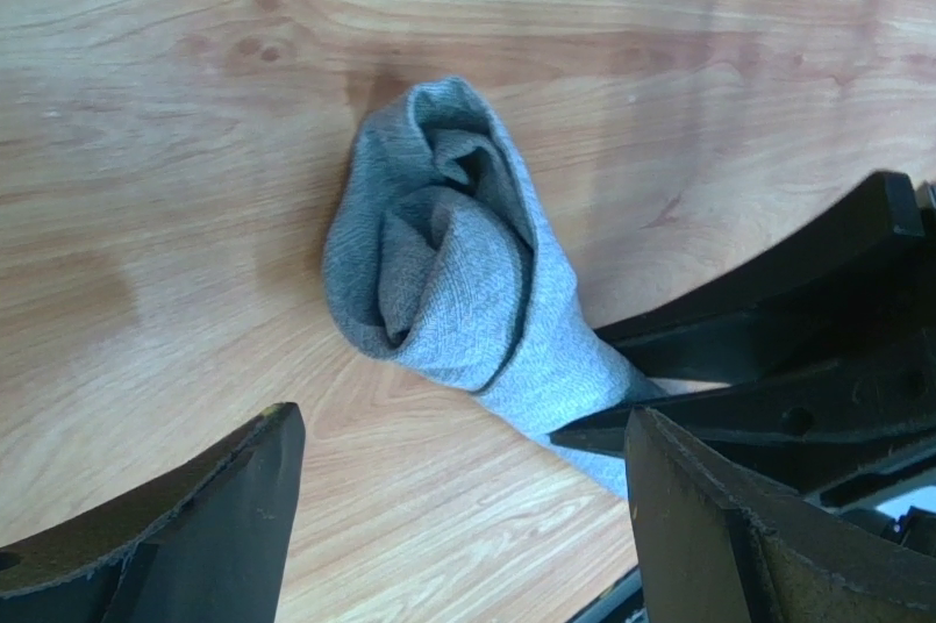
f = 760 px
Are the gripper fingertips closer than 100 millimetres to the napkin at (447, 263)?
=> yep
